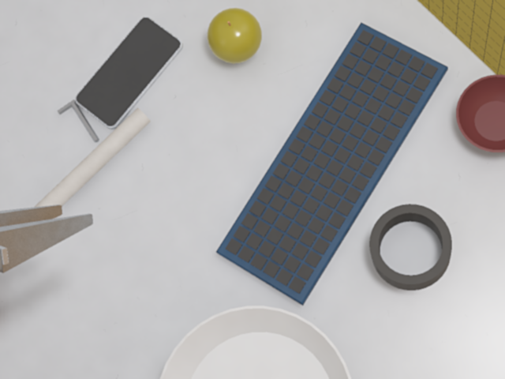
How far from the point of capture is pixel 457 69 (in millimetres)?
1310

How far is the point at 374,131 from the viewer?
1292mm

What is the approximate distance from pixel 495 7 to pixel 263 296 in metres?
0.57

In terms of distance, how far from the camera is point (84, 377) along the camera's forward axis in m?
1.29

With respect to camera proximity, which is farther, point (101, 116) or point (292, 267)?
point (101, 116)

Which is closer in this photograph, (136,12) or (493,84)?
(493,84)

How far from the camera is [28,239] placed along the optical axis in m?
0.97

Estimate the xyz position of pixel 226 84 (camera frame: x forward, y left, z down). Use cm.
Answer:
(135.6, 3.4, -14.1)

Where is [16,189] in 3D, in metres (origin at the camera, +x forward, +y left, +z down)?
(1.367, 0.318, -0.001)

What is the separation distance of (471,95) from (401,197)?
0.16 meters

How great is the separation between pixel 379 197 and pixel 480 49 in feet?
1.68

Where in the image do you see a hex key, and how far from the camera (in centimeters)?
[81,118], 137.0 centimeters

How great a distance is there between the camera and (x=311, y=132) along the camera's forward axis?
4.273 ft

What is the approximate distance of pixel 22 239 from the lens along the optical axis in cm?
96.5

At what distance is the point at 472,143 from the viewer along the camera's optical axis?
124.7cm

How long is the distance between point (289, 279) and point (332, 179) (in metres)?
0.14

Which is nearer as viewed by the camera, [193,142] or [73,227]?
[73,227]

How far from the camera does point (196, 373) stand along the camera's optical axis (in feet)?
4.14
